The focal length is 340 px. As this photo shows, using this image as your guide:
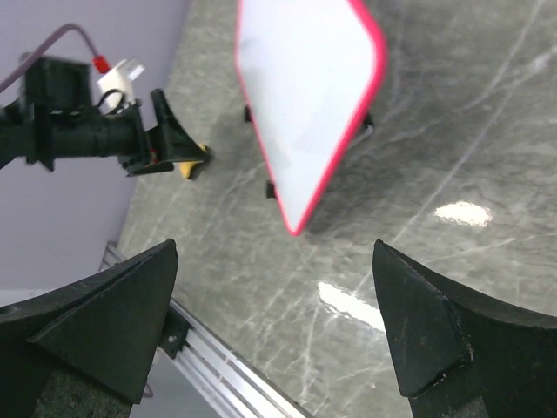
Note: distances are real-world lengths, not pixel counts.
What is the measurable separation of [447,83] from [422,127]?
53 millimetres

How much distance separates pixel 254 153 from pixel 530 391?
520mm

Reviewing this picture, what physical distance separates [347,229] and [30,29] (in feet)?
2.301

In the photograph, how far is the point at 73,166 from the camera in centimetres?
74.4

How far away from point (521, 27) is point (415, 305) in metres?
0.369

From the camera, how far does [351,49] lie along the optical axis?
24.3 centimetres

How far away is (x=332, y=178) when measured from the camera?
447 millimetres

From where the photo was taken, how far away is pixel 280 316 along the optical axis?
461 mm

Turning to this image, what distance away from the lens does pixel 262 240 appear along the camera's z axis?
1.670 feet

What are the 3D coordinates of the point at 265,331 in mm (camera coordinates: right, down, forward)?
(-27, 171, 472)

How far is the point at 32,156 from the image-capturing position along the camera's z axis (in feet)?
1.247

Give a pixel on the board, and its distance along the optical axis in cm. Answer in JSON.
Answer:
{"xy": [300, 113], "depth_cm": 35.5}

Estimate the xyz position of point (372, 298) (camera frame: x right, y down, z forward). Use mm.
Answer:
(98, 101, 382)

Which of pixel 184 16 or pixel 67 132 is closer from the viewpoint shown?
pixel 67 132

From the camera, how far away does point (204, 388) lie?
1.728 feet

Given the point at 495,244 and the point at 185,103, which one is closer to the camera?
the point at 495,244

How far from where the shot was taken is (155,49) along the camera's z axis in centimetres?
80.0

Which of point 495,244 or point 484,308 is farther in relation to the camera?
point 495,244
